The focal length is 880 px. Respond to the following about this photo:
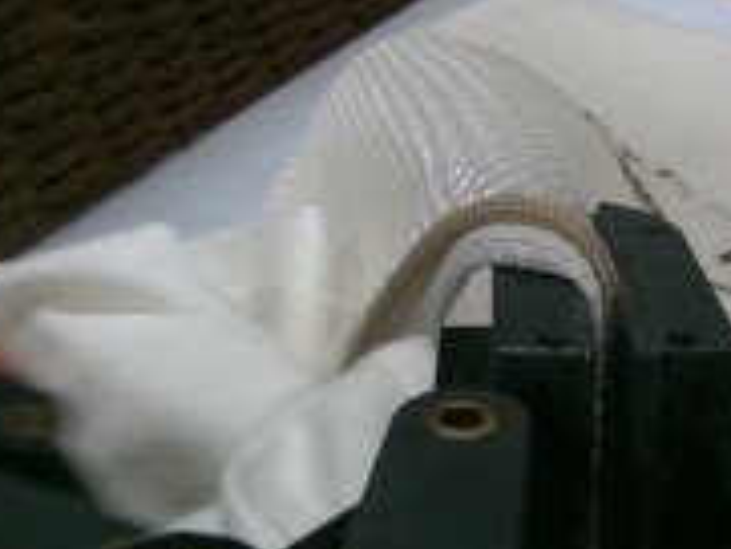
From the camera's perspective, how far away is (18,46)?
293 mm

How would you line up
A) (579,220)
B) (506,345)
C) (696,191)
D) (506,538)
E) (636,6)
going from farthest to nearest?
(636,6), (696,191), (579,220), (506,345), (506,538)

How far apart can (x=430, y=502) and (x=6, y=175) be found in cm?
27.5

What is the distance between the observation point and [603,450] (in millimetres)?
84

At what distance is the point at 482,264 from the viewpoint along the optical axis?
0.105 metres

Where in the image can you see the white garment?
(175, 345)

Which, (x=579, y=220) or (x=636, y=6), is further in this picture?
(x=636, y=6)

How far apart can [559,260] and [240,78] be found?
0.286 m

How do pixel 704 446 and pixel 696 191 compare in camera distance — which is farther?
pixel 696 191

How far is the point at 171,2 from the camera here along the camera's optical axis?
1.068 feet

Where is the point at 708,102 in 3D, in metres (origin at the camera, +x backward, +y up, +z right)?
(-0.312, 0.064, 0.129)

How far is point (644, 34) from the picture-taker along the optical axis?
35.7cm

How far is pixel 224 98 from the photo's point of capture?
14.08 inches

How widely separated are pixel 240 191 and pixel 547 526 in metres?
0.256

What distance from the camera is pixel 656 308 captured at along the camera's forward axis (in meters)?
0.081

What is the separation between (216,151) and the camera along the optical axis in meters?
0.348

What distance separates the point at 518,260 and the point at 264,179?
238 millimetres

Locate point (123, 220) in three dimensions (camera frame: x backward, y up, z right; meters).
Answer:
(-0.324, 0.020, -0.083)
